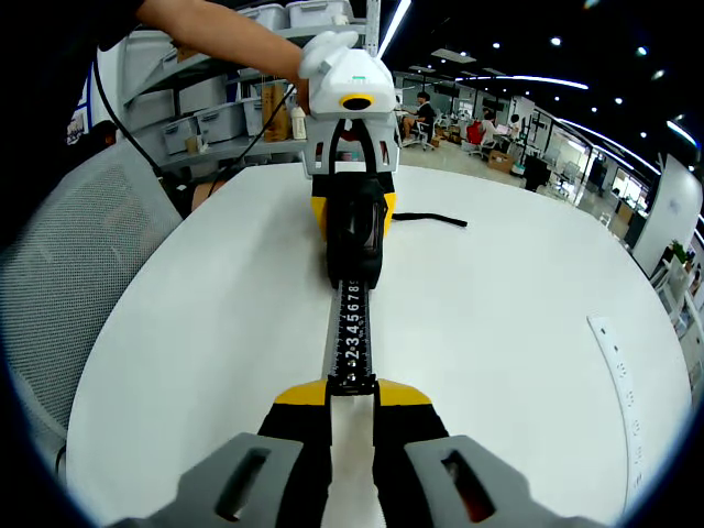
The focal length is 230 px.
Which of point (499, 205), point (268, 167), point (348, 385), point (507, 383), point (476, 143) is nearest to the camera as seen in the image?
point (348, 385)

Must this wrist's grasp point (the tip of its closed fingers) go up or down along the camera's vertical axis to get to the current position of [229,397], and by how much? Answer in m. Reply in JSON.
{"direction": "down", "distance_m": 0.023}

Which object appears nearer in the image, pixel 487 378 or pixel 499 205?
pixel 487 378

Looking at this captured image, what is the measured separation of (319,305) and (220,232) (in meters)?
0.19

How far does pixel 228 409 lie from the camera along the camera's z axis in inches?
4.59

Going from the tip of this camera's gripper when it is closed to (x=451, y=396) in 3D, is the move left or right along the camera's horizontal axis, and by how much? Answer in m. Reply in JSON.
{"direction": "right", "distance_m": 0.061}

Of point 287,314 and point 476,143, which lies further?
point 476,143

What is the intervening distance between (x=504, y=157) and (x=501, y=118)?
1726 mm

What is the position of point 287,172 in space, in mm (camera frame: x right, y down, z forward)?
(-142, -211, 443)

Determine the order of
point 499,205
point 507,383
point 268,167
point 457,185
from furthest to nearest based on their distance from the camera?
point 268,167, point 457,185, point 499,205, point 507,383

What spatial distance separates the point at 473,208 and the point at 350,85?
305 mm

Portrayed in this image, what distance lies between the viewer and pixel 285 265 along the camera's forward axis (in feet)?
0.73

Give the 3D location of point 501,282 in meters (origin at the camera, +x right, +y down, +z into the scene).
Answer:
(0.158, 0.011, 0.217)

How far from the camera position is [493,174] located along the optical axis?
127.76 inches

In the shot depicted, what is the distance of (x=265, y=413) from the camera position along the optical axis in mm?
120

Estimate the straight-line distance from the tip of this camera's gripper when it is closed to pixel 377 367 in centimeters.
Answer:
2.6

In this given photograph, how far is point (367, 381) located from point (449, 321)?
9.7 centimetres

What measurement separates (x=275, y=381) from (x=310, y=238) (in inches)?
6.55

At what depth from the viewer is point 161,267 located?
8.38 inches

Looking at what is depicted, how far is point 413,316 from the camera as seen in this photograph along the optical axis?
18.3cm

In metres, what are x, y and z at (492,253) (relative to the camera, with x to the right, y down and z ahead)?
(0.171, -0.023, 0.254)

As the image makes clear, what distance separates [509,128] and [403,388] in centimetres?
570.9

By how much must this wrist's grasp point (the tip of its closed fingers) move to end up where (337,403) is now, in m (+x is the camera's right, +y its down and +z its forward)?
(-0.015, 0.020, 0.004)

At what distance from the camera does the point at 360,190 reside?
0.18 metres

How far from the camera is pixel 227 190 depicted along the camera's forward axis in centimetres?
37.8

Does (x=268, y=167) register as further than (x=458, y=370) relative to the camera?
Yes

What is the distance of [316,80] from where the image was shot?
6.02 inches
